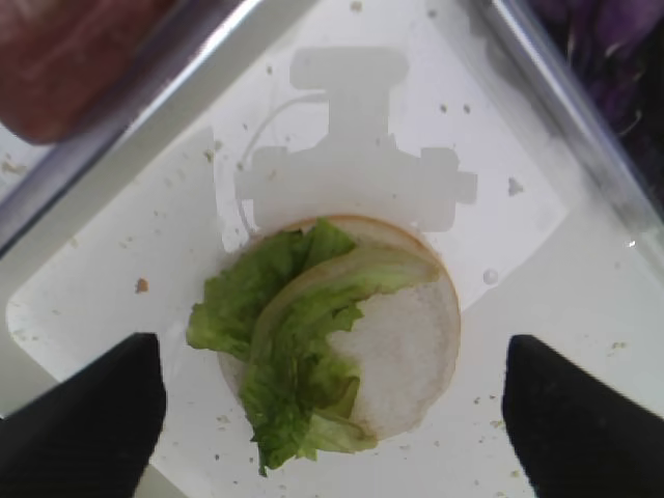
The tray near 540,301 appears at a camera distance of 0.203 m.
The distance between the lens and the light-green lettuce near 296,343 is 0.174 m.
By my estimate, the point at 271,87 is 0.181 m from the camera.
The range from the camera to the point at 216,24 is 0.154 m.
The point at 24,138 appears at a camera distance of 0.143 m.
Between the point at 31,230 and the point at 320,453, the object deeper in the scene is the point at 320,453.
The point at 381,426 has a depth from the camera of 0.206 m.
The depth at the point at 282,280 is 0.181 m.
